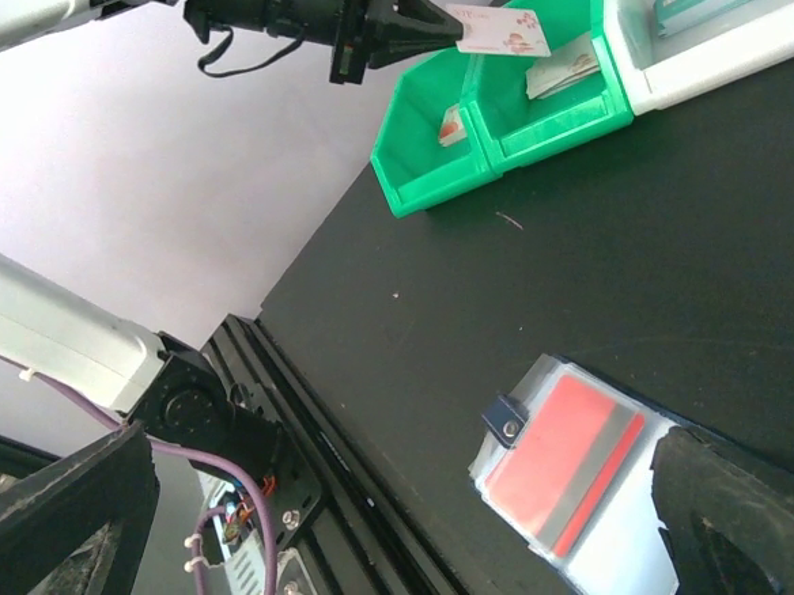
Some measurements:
> In the image from the wrist camera, what shift lines the gripper up on the white end bin seen at (779, 25), in m? Just the number. Positive means left and down.
[-0.233, -0.066]
> How much do I need to move up or down, in my own frame, to center the gripper on the plain whitish card seen at (510, 31), in m? Just the number. Count down as positive.
-0.058
> Suppose you drive the end effector forward by 0.96 m. Would you still come up short of the plain whitish card seen at (510, 31)? True or false?
False.
> is the plain whitish card seen at (510, 31) left of the jaws
True or false?
False.
